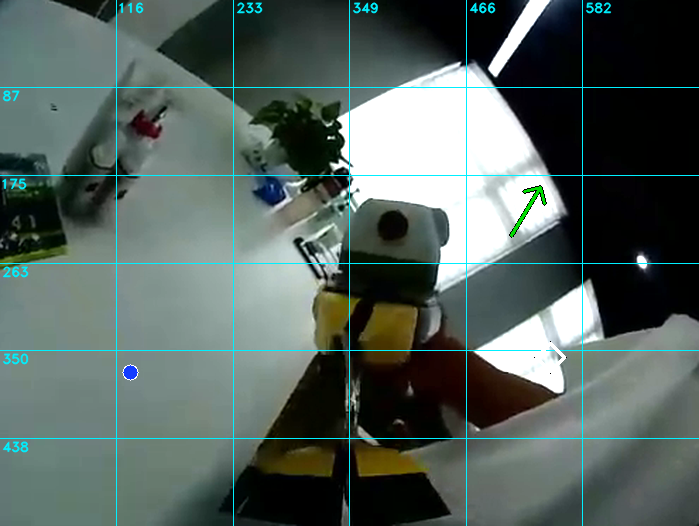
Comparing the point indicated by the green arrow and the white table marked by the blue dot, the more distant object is the point indicated by the green arrow.
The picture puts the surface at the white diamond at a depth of 7.9 ft.
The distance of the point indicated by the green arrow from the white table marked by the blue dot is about 9.7 ft.
